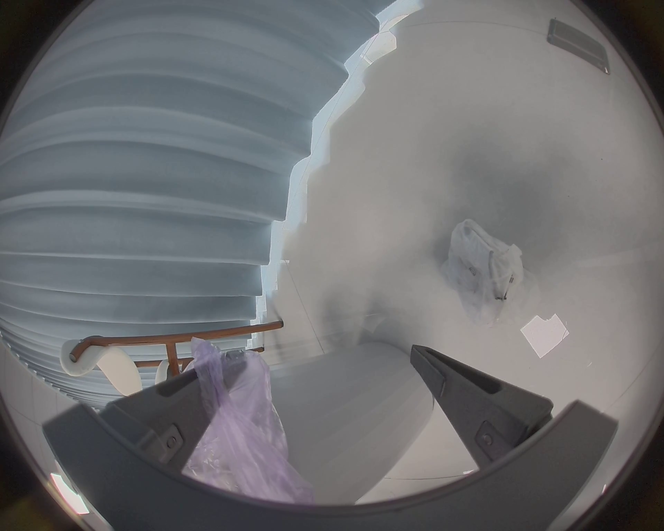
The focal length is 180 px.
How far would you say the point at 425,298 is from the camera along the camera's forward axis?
231 millimetres

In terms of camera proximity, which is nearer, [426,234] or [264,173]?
[426,234]

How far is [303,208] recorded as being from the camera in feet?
1.641

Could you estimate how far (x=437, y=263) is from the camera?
21.7 cm

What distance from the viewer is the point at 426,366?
7.8 cm

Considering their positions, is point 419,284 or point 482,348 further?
point 419,284

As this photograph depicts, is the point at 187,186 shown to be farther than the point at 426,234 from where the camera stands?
Yes

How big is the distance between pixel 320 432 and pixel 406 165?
1.127 feet

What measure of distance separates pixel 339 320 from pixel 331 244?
0.166 meters

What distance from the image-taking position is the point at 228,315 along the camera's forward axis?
773 mm

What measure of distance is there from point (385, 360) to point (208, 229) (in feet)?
1.981

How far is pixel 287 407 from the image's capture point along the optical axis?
0.416 ft

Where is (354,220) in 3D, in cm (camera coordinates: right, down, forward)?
(4.6, -9.1, 33.9)

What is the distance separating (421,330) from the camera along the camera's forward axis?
0.235 meters

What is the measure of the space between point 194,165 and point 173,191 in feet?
0.281

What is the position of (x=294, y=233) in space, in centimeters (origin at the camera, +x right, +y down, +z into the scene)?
(-11.4, -10.5, 54.5)

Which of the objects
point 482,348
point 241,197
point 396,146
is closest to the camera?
point 482,348

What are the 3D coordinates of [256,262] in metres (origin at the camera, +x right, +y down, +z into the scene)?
(-0.274, -0.019, 0.627)

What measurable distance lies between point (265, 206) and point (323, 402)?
0.504 meters

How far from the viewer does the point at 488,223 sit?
162 mm

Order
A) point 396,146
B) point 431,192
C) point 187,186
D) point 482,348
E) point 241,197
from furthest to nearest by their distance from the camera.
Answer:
point 241,197 → point 187,186 → point 396,146 → point 431,192 → point 482,348

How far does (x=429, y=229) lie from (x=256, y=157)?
1.611 ft

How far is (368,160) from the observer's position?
304 mm
